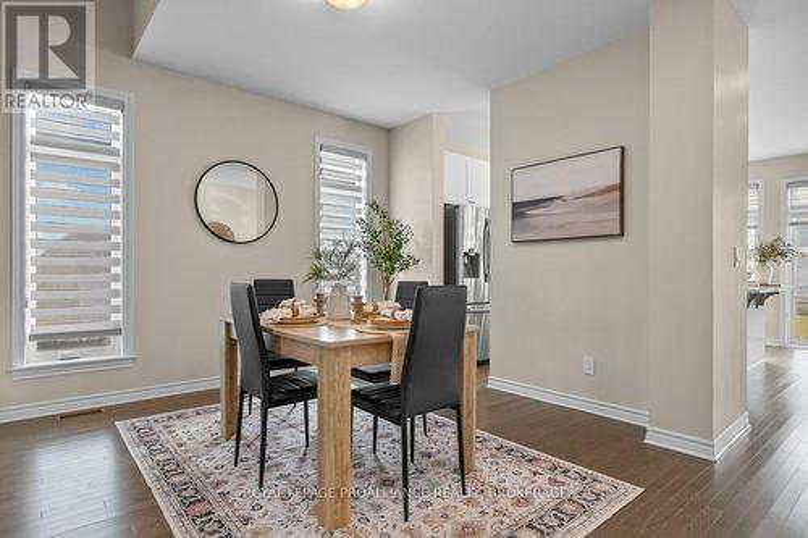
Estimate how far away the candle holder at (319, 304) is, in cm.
284.4
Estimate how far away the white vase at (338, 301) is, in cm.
265.6
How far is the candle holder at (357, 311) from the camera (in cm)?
271.1
